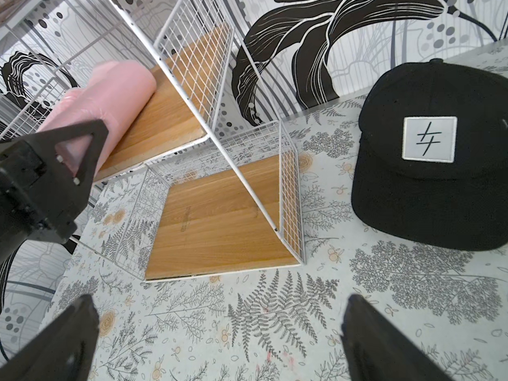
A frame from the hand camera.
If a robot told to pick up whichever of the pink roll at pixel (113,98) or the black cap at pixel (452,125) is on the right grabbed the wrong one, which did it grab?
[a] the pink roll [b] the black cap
a
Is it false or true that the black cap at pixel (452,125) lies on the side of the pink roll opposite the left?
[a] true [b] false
a
